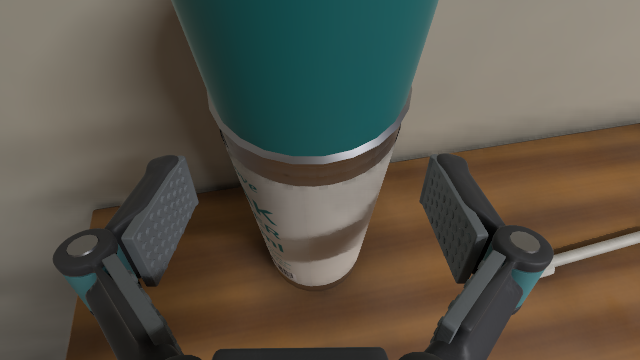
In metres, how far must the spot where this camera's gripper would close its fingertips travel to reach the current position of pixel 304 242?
0.030

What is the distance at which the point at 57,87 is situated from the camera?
0.554 feet

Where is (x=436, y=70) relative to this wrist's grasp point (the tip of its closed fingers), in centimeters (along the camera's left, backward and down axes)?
(-7.9, -7.2, -6.9)

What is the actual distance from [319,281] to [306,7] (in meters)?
0.180

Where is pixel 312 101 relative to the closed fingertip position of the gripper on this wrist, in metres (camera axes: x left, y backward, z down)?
(-0.003, 0.066, -0.016)

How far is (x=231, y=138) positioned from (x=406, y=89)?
5.0 centimetres

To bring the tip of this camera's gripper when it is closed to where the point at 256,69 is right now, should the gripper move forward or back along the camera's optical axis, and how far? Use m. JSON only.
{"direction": "back", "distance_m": 0.072}

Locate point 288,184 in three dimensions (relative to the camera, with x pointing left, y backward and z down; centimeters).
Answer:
(1.0, -10.2, 0.1)

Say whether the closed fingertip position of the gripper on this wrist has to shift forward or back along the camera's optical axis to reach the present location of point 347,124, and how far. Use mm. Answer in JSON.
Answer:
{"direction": "back", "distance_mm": 57}

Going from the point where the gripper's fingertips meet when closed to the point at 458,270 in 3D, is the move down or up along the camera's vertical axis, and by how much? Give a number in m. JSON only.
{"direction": "down", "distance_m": 0.031}

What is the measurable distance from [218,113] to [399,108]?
0.169 feet

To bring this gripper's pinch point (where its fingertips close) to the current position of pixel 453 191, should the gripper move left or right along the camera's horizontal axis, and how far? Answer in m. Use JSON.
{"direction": "right", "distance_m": 0.050}

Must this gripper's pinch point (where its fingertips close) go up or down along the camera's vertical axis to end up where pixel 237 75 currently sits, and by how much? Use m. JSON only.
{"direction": "up", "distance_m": 0.021}

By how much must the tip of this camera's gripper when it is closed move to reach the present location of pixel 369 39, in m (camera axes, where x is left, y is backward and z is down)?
(-0.014, 0.076, -0.025)

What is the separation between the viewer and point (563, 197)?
0.896ft

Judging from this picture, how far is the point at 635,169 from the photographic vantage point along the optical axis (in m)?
0.287

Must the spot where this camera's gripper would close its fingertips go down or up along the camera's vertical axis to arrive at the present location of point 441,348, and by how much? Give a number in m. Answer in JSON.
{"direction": "down", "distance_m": 0.040}

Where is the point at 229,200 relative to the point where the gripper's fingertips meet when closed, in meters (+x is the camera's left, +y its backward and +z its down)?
(0.071, -0.135, 0.018)

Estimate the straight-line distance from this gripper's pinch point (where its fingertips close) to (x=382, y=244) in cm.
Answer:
13.7

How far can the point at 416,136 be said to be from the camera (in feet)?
0.882
